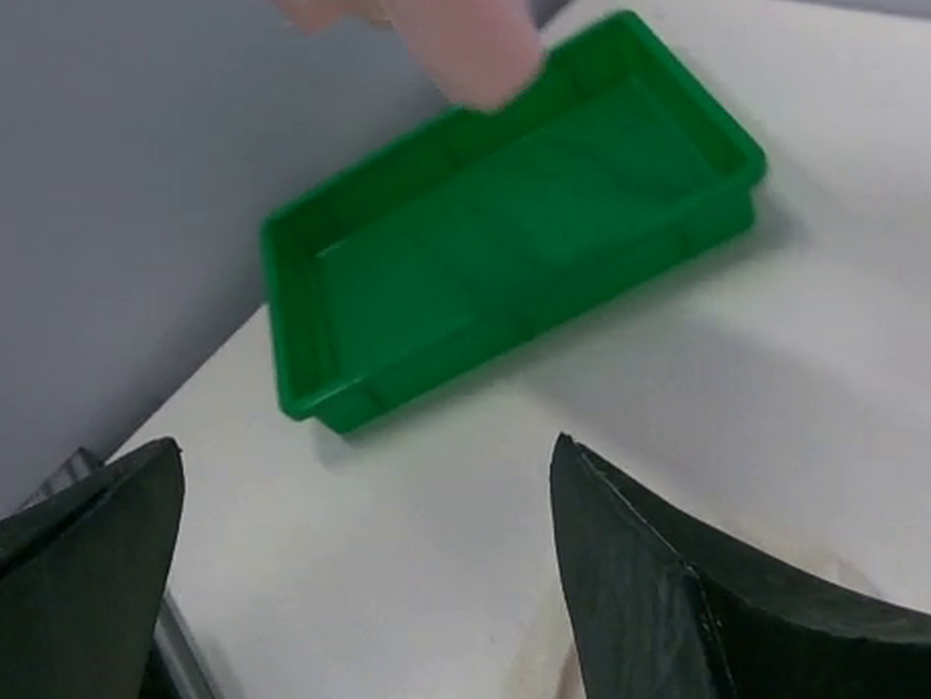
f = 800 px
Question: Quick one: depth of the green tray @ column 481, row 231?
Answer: The green tray @ column 481, row 231 sits about 67.7 centimetres away.

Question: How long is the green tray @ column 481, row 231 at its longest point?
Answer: Around 36.7 centimetres, longest side.

